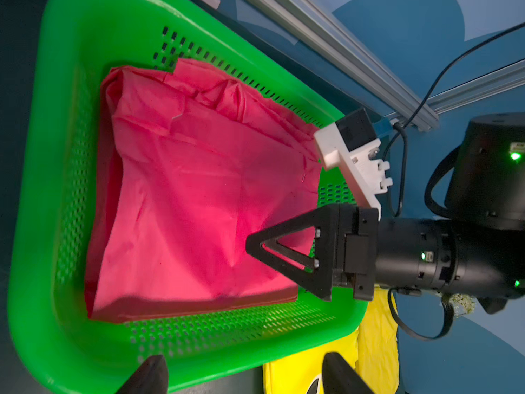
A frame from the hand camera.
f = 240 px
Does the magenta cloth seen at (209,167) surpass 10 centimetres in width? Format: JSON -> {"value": true}
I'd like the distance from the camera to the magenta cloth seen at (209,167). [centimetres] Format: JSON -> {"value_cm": 23.1}
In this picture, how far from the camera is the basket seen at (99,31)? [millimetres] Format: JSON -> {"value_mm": 168}
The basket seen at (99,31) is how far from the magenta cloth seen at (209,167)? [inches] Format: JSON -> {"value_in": 4.8}
